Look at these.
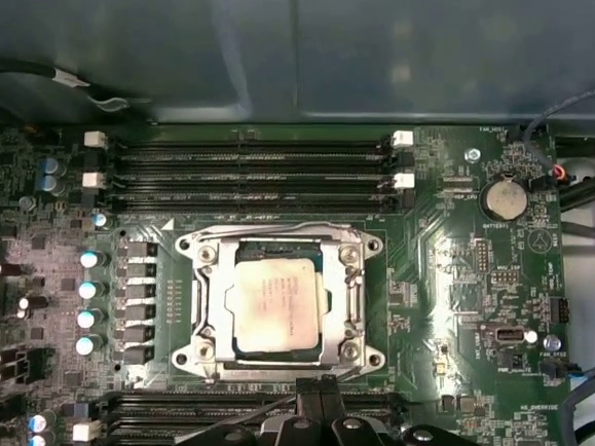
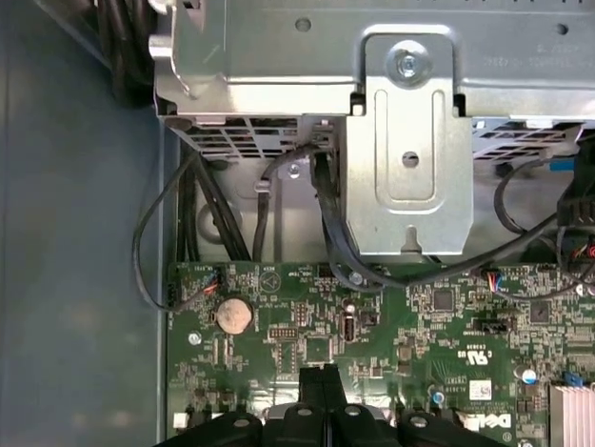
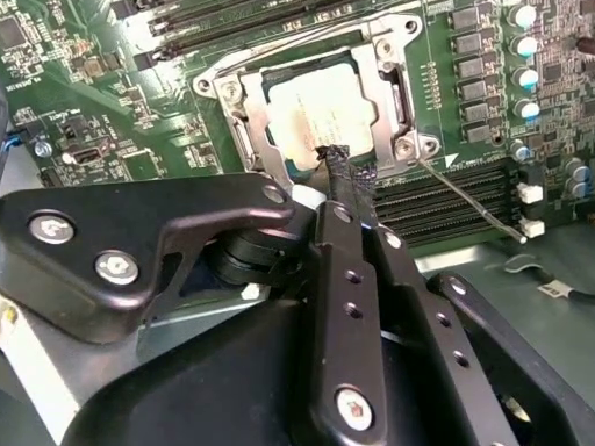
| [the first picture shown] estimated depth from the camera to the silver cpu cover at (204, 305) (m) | 0.19 |
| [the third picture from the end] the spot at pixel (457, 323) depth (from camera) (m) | 0.20 |
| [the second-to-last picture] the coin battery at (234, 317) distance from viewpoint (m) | 0.22 |
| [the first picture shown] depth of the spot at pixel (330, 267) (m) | 0.20 |
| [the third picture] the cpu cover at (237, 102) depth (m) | 0.21 |
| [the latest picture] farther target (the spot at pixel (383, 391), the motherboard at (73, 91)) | motherboard at (73, 91) |
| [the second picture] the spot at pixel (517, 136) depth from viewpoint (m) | 0.17 |
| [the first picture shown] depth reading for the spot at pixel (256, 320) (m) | 0.19 |
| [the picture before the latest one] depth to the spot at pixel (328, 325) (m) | 0.22 |
